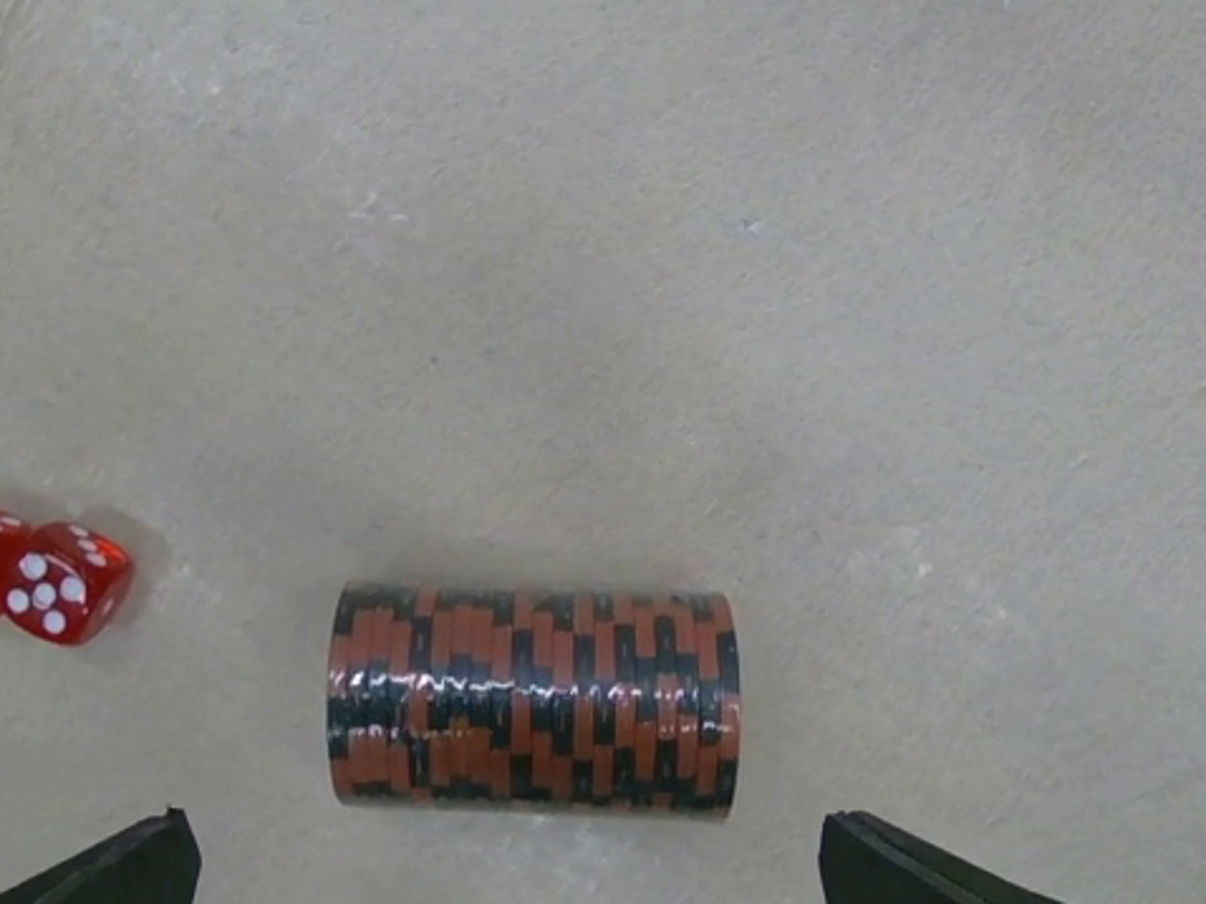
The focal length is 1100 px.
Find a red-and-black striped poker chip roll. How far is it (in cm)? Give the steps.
Pixel: (553, 698)
Edges: (328, 693), (739, 705)
Apparent size = √((739 - 328)² + (705 - 693)²) = 411 px
Actual size ≈ 6.6 cm
Distance = focal length · actual size / apparent size = 1100 · 6.6 / 411 = 17.7 cm
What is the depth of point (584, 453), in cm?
20.6
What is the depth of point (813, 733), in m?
0.213
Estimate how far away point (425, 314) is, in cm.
20.2
